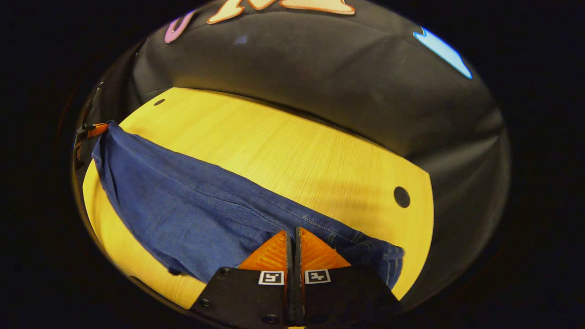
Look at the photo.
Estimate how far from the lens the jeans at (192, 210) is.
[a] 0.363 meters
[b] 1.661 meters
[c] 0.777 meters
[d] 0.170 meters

d

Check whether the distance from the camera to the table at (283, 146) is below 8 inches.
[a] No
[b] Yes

a

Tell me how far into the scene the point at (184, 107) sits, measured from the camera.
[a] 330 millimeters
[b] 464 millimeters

a

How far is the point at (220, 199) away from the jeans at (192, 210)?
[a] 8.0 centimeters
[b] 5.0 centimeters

b

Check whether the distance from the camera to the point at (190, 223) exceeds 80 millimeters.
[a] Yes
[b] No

a

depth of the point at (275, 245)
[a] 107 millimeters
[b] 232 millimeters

a

